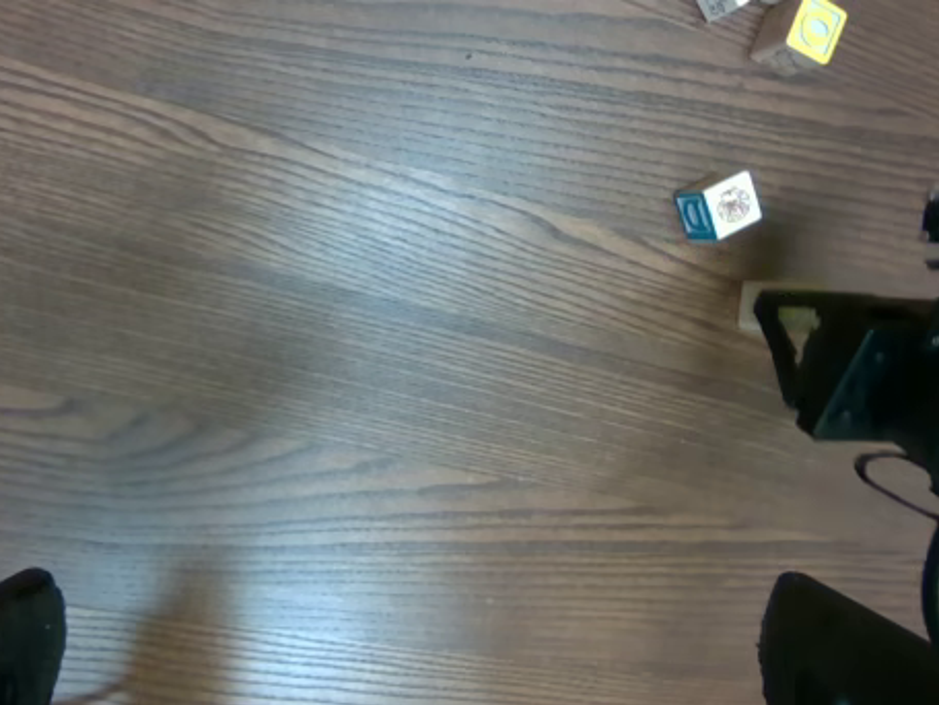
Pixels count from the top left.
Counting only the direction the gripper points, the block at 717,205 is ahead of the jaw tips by 31 centimeters.
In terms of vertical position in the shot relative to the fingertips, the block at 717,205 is further up.
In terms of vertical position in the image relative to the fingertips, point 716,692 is further down.
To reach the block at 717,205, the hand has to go right.
